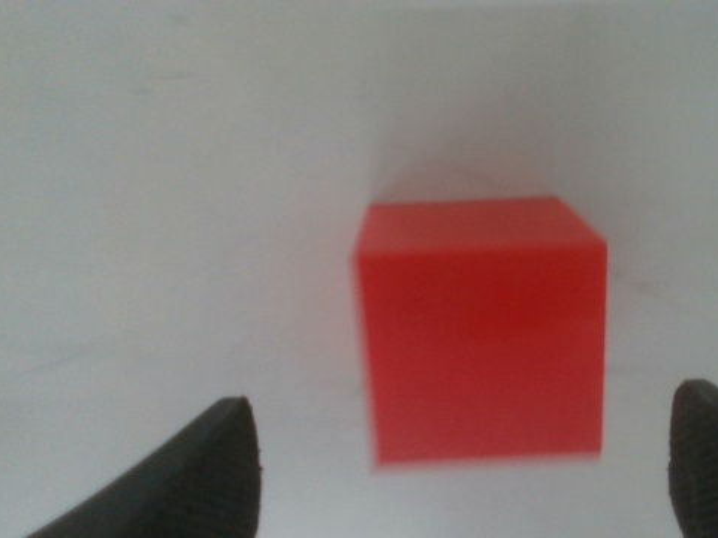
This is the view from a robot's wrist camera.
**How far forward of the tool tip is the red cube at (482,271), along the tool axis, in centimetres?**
2 centimetres.

